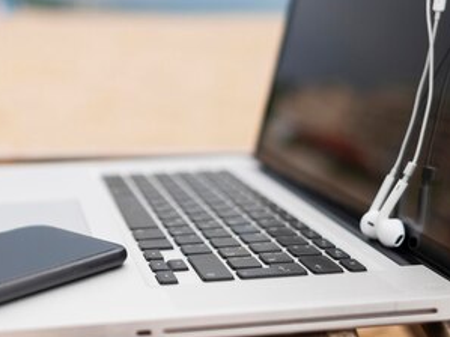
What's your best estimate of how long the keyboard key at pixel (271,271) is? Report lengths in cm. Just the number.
2.9
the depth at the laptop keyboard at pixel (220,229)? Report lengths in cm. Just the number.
48.0
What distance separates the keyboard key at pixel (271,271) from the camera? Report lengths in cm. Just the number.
41.9
